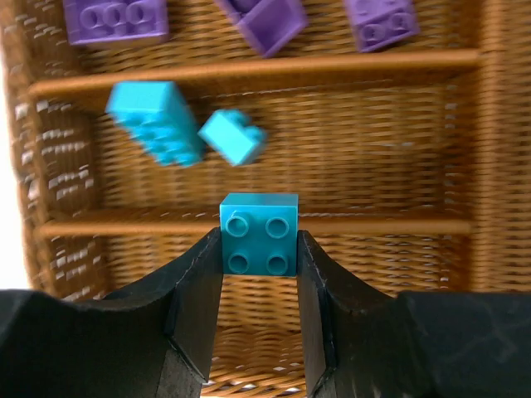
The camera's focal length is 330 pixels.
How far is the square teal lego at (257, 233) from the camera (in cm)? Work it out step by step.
Actual span ≈ 3.1 cm
Endpoints: (222, 233), (296, 235)
Span in pixels = sqrt((296 - 222)^2 + (235 - 233)^2) = 74 px
Depth = focal length * actual span / span in pixels = 330 * 3.1 / 74 = 13.8 cm
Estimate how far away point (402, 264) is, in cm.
22.2
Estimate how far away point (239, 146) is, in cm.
19.7
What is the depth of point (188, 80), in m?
0.181
